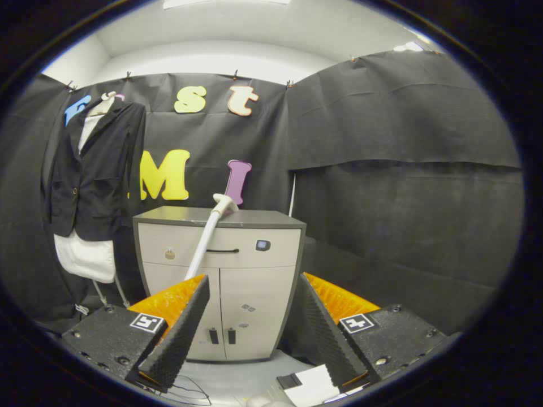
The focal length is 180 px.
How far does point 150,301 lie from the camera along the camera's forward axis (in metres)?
0.08

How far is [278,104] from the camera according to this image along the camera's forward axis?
3.343 ft

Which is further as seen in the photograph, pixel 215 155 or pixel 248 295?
pixel 215 155

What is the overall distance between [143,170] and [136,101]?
616 millimetres

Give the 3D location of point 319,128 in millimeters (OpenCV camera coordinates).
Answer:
(241, -415, 794)

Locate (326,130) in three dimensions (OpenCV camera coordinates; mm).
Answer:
(261, -392, 763)

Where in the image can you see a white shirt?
[89, 128]

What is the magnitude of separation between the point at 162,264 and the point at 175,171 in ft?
2.12

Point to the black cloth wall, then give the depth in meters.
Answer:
[399, 169], 0.499 meters

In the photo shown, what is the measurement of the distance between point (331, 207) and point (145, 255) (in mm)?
762

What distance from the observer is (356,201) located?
67.5cm

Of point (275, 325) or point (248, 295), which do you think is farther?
point (275, 325)

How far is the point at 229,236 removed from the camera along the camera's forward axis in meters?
0.50

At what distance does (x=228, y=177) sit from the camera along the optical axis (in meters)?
1.01

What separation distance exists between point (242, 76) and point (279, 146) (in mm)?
653

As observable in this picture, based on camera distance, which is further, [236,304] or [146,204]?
[146,204]

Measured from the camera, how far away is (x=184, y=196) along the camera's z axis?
3.037ft

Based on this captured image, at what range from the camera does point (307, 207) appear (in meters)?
0.96

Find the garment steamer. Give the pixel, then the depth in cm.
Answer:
[207,237], 43.9 cm

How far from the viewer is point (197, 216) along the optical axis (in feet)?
1.74
